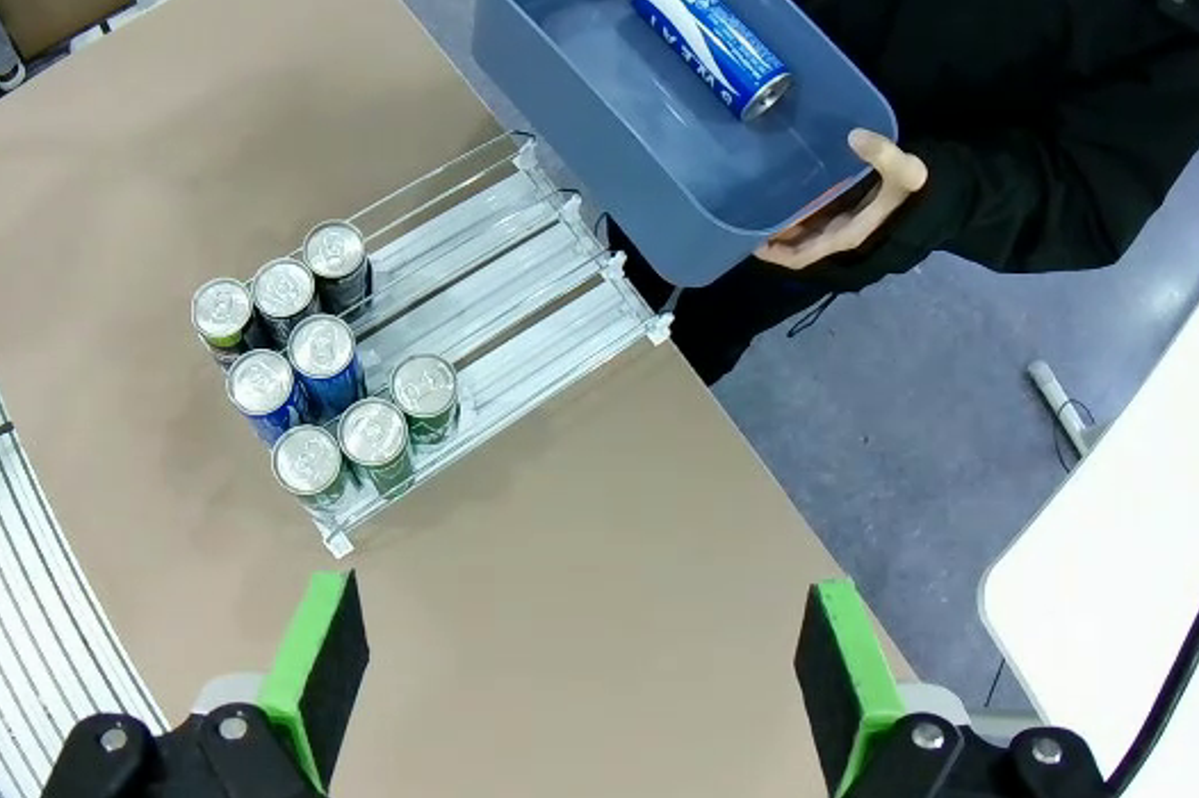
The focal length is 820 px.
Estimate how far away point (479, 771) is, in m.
0.654
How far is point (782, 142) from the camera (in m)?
0.610
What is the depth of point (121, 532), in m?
0.671
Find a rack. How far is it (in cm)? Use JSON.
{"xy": [493, 277], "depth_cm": 79.3}
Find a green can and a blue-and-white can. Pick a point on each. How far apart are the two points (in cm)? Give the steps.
Green can: pixel (372, 427), depth ≈ 59.4 cm
Blue-and-white can: pixel (675, 3), depth ≈ 58.3 cm
Gap across the image ≈ 39.5 cm
Depth gap = 59.4 - 58.3 = 1.1 cm
Total distance = √(gap across the image² + depth gap²) = √(39.5² + 1.1²) = 39.5 cm
